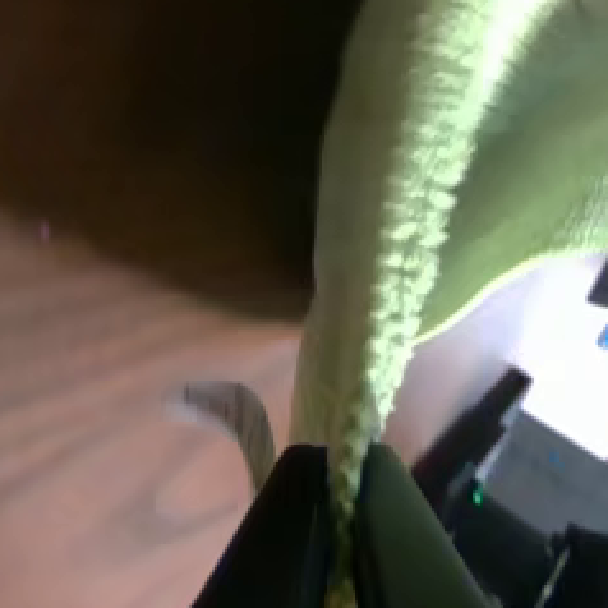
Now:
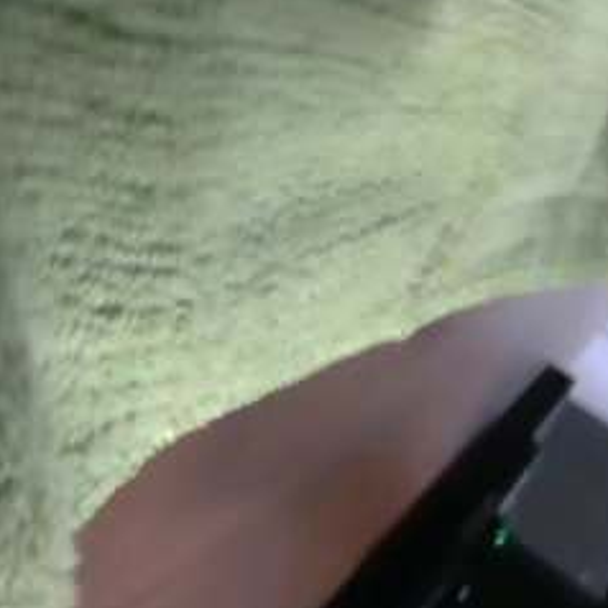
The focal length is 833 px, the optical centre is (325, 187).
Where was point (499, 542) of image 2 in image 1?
[477, 500]
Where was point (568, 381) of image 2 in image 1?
[527, 380]
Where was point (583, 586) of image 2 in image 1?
[543, 528]
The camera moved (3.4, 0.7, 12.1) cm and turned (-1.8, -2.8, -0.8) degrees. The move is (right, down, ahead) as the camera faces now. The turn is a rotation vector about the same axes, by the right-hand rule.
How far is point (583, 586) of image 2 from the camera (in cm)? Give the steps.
In image 1: (543, 528)
Lens distortion: small
Without the rotation = (543, 528) rotated by (1.8, 2.8, 0.8) degrees = (579, 506)
Parallax in y = 506 - 586 = -80 px
Pixels from centre = 506 - 187 = 319 px
Depth = (focal length * move down - pixels from centre * move ahead) / parallax = (833 * 0.7 - 319 * 12.1) / (-80) = (583.1 - 3859.9) / (-80) = -3276.8 / (-80) = 41.0 cm
